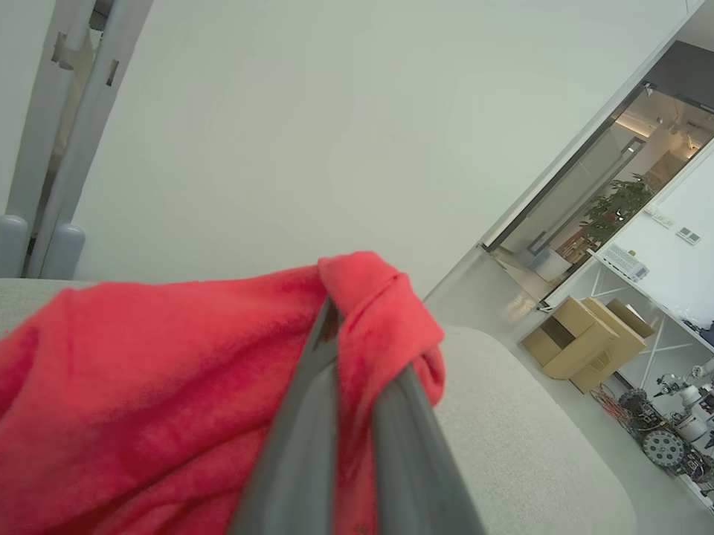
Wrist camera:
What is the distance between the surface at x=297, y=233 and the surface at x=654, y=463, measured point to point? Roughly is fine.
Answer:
108 inches
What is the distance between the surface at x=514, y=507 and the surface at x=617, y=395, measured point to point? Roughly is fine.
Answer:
115 inches
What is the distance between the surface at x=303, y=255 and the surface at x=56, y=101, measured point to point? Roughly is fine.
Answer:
19 inches
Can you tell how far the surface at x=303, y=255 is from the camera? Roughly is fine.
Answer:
32 inches
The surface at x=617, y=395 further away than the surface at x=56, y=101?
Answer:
Yes
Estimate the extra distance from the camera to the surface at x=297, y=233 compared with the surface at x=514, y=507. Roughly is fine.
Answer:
12 inches
